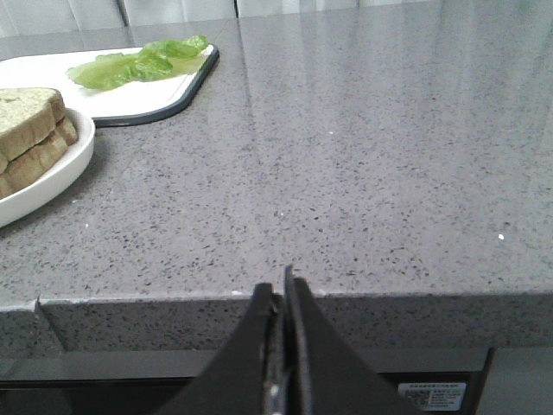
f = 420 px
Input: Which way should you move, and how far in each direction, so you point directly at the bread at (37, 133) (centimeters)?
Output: 16.6 cm left, 0.9 cm up.
